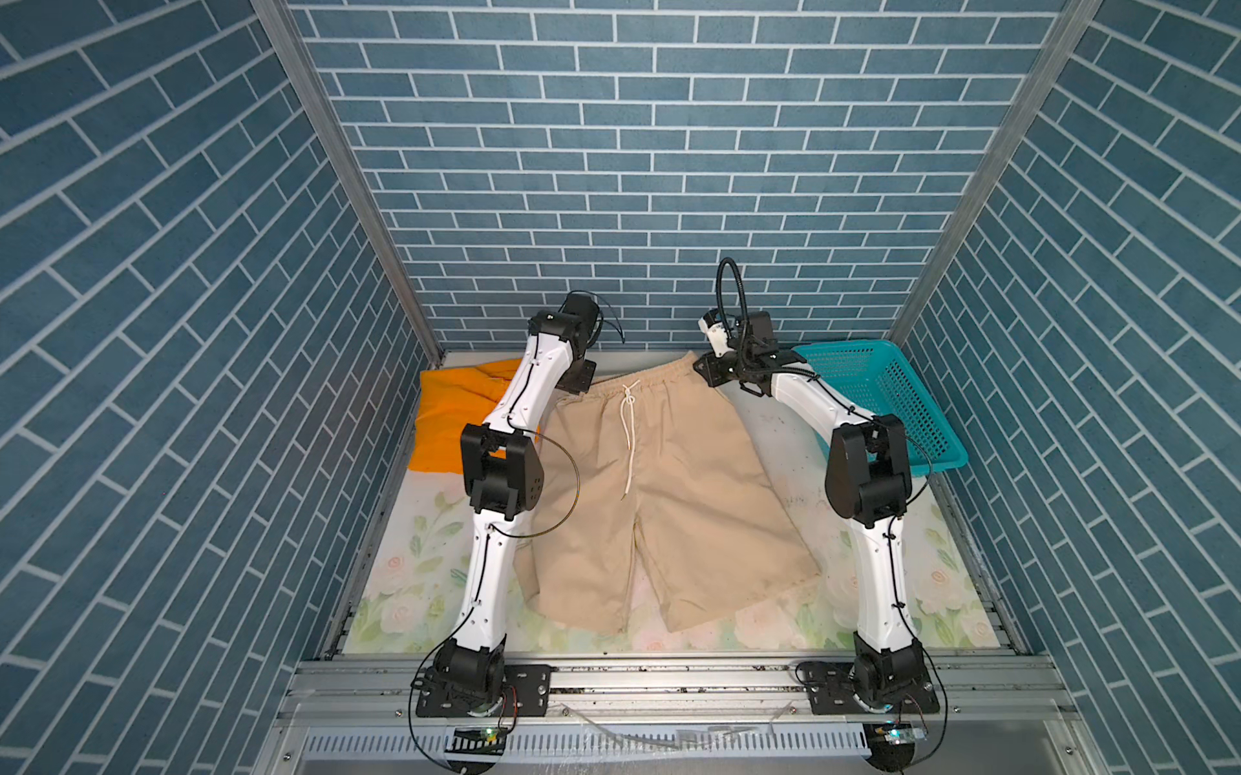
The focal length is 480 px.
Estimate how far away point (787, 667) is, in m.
0.785
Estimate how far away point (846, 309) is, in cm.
118.0
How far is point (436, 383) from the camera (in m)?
1.119
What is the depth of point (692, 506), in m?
0.957
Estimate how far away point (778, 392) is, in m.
0.774
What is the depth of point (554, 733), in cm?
71.8
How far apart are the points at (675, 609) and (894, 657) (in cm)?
33.8
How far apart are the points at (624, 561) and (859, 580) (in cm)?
40.3
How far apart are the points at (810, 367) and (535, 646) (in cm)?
64.8
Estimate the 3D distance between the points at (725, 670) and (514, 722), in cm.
34.0
